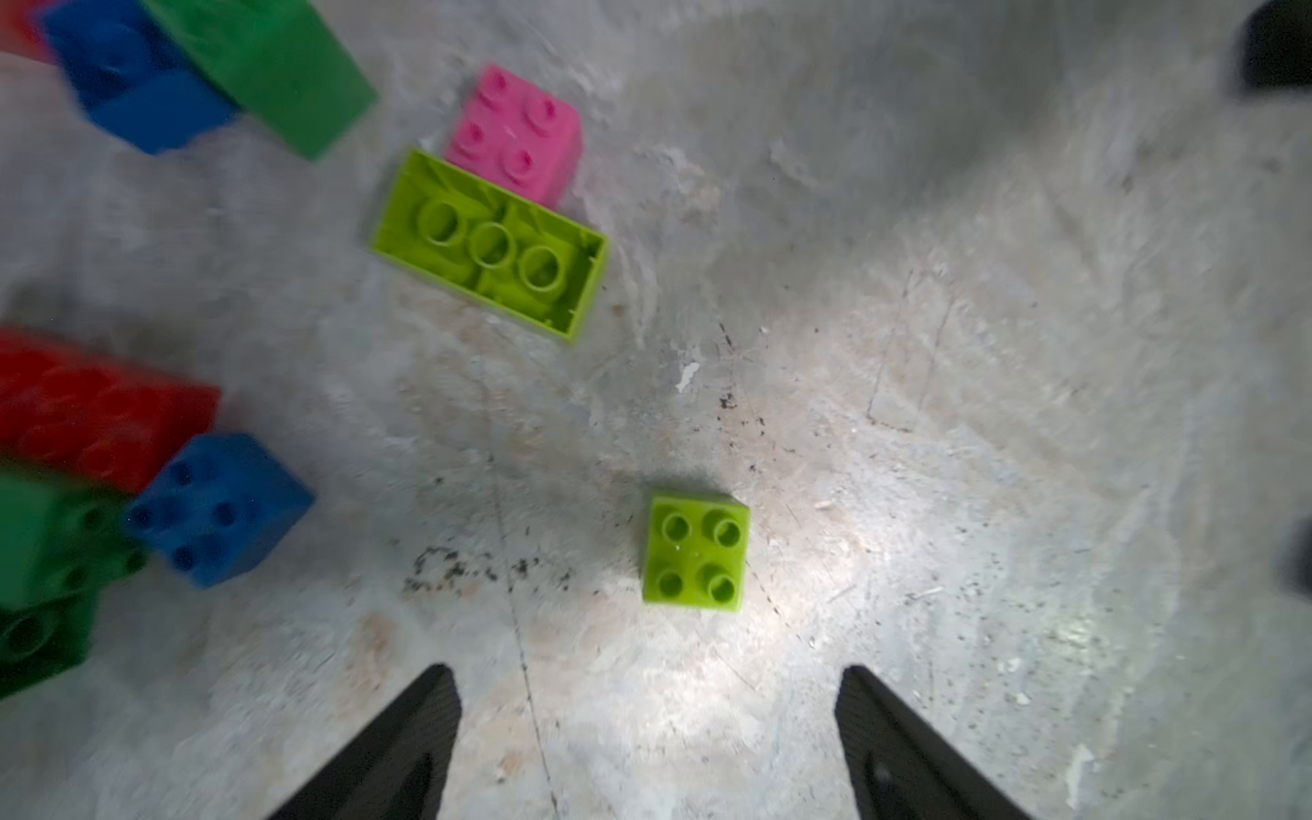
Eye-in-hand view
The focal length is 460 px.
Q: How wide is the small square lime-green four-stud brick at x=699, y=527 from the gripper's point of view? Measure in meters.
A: I'd say 0.031 m.
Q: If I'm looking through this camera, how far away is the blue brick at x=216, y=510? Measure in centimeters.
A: It's roughly 13.7 cm from the lens.
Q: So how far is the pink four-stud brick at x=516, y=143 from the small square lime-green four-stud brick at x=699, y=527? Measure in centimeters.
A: Roughly 12.8 cm in a straight line.
